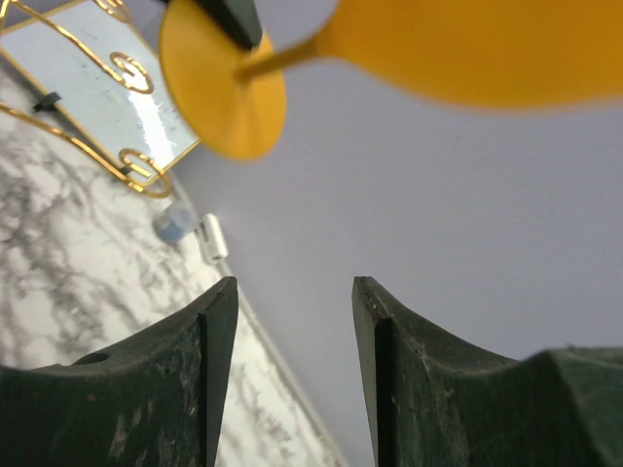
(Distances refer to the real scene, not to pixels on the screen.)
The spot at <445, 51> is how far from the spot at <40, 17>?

Somewhere around 73.8 cm.

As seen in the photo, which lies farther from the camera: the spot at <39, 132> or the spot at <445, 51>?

I'd go with the spot at <39, 132>.

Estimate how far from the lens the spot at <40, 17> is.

It's roughly 60.0 cm from the lens.

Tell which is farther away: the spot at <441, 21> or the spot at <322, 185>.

The spot at <322, 185>, I'd say.

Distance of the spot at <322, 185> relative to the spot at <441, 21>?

It comes to 60.0 cm.

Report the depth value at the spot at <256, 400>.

About 63.2 cm.

